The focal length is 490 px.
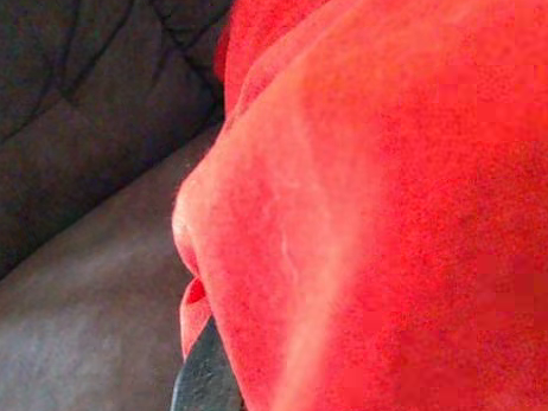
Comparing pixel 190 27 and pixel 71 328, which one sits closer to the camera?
pixel 71 328

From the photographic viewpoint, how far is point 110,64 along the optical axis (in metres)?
0.494

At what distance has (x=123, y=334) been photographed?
30.6 centimetres

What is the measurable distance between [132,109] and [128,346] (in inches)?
11.23

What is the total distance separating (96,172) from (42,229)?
0.097 m

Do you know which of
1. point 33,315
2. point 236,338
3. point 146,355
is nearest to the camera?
point 236,338

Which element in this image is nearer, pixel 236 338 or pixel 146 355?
pixel 236 338

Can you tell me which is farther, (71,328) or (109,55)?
(109,55)

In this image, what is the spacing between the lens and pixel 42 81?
1.624 feet

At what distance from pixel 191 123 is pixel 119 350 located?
0.279 meters

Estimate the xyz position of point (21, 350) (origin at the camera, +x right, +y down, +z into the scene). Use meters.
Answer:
(-0.202, 0.116, 0.371)

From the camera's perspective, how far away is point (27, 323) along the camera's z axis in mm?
399

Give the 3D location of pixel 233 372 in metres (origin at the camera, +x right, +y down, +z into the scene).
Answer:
(-0.005, 0.022, 0.062)

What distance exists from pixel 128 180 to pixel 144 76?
11.1 centimetres

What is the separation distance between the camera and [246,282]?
61mm

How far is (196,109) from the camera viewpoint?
1.680ft

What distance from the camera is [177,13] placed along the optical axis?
1.611ft

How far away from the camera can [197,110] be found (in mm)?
512

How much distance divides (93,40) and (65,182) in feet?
0.496

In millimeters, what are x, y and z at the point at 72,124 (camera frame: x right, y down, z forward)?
(-211, -85, 505)

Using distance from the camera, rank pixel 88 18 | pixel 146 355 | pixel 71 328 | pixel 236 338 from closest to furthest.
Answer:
pixel 236 338 → pixel 146 355 → pixel 71 328 → pixel 88 18

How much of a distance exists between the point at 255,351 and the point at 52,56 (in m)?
0.513

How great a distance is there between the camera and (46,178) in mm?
516
